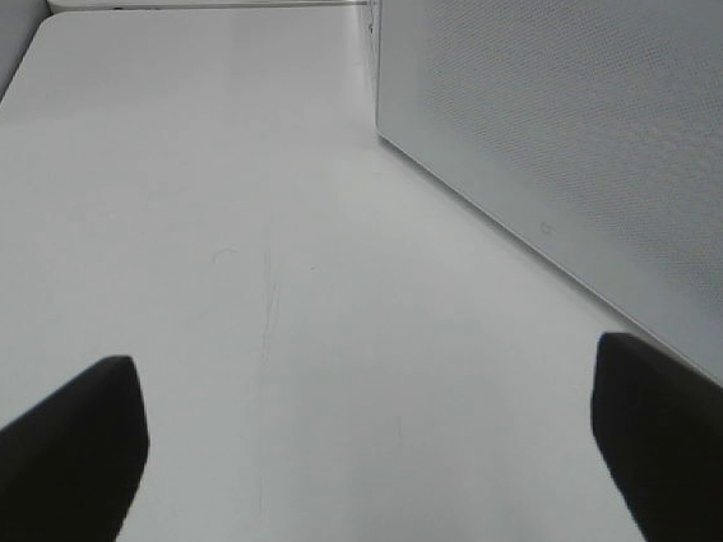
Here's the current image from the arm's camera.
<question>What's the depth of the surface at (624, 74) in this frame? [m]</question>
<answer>~0.33 meters</answer>
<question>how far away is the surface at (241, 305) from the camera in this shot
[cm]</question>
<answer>~43 centimeters</answer>
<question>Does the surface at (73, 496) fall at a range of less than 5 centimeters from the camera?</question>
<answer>no</answer>
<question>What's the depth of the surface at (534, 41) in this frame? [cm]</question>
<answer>~36 centimeters</answer>
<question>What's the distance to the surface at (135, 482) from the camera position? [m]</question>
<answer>~0.12 meters</answer>
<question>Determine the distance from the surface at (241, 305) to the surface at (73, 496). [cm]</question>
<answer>~34 centimeters</answer>
